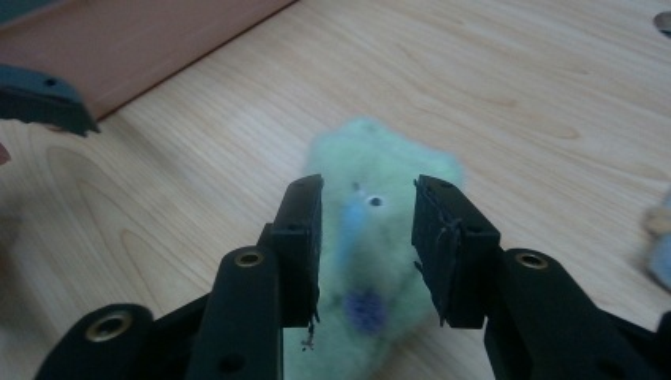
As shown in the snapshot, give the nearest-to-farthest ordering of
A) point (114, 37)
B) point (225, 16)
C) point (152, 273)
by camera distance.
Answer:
1. point (152, 273)
2. point (114, 37)
3. point (225, 16)

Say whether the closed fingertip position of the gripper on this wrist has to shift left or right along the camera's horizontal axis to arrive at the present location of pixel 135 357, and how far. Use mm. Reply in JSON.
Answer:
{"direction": "left", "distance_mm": 38}

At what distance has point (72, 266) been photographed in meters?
0.174

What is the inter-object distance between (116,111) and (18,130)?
0.200 feet

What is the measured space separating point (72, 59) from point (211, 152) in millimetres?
89

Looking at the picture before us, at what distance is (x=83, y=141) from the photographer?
21.8 centimetres

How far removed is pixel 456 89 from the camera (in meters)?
0.239

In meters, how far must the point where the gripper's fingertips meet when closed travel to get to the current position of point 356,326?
0.060

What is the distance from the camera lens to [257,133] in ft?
0.720

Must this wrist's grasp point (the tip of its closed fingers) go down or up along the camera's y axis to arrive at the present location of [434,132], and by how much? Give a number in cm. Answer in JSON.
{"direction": "up", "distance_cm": 4.3}

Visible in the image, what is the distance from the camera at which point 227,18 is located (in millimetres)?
254

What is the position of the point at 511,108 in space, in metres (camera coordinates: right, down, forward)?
(0.118, -0.054, 0.228)

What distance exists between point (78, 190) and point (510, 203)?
9.69 inches

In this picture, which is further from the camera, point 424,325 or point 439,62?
point 439,62

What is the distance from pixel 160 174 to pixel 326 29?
0.173 metres

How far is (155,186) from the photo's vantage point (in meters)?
0.199

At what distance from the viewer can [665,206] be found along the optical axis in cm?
18.3

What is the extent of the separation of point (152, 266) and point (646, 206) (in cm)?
26.4

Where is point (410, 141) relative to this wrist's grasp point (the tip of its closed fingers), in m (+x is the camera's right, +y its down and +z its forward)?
(0.037, -0.036, 0.098)

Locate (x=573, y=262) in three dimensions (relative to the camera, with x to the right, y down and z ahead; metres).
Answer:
(0.119, 0.036, 0.171)

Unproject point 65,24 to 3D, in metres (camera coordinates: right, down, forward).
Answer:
(-0.141, -0.086, 0.179)

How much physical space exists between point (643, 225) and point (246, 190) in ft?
0.705

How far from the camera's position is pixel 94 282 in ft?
0.556

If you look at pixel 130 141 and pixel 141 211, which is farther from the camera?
pixel 130 141

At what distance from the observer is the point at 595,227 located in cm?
18.1

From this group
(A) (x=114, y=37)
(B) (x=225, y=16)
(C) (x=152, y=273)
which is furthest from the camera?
(B) (x=225, y=16)

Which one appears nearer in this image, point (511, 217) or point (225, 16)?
point (511, 217)
